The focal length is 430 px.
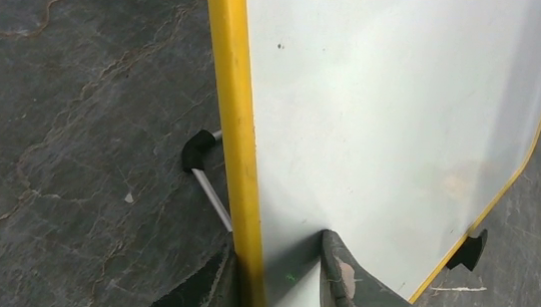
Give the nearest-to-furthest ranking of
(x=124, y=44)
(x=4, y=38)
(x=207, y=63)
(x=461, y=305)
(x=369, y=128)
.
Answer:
1. (x=369, y=128)
2. (x=4, y=38)
3. (x=124, y=44)
4. (x=207, y=63)
5. (x=461, y=305)

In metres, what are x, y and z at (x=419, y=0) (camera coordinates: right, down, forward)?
(0.049, -0.050, 0.143)

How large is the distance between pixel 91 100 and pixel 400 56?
15.2 centimetres

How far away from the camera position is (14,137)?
7.74 inches

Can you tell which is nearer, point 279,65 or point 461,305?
point 279,65

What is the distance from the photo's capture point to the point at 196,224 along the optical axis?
0.227 m

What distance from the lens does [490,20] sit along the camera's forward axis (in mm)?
194

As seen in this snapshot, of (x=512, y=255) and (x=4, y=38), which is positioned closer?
(x=4, y=38)

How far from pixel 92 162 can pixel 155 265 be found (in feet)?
0.191

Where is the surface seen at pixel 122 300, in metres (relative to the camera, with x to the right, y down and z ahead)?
(-0.068, 0.068, 0.197)

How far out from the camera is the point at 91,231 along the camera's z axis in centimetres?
20.0

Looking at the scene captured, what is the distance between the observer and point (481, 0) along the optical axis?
0.589 feet

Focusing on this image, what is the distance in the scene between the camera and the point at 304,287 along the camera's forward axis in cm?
14.5

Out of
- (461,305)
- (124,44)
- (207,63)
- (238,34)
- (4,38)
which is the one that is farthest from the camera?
(461,305)

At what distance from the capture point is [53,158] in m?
0.202

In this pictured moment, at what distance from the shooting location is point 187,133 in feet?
0.793

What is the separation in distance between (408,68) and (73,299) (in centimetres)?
16.7

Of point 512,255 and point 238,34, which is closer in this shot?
point 238,34

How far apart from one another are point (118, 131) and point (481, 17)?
0.177 meters

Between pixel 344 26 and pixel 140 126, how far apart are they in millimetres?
142

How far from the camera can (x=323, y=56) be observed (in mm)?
116

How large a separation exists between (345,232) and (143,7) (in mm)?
178

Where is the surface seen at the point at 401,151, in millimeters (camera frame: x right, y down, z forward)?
(52, 0, 169)
